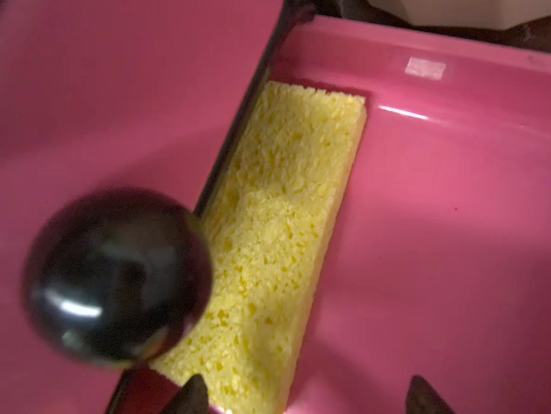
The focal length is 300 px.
**Question:** Which one's nearer, the pink plastic drawer at 514,231 or the black round knob at 117,277?
**Answer:** The black round knob

**Question:** Report the point-to-point distance between the pink panel at 114,81 and the black round knob at 117,277.
**Answer:** Around 0.031 m

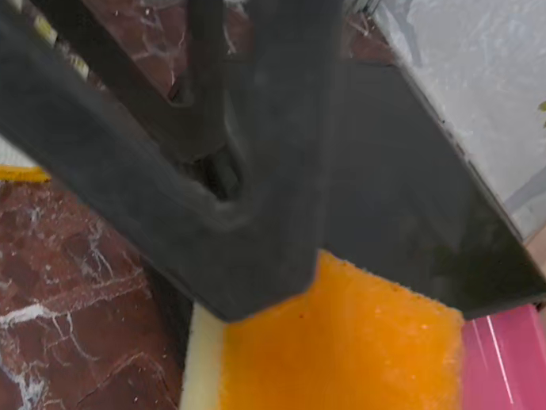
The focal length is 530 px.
**Question:** Which one's nearer, the spot at 28,408 or the spot at 494,155?
**Answer:** The spot at 28,408

**Question:** Report the point-to-point distance between the spot at 330,313 and the spot at 28,408.
**Answer:** Around 0.298 m

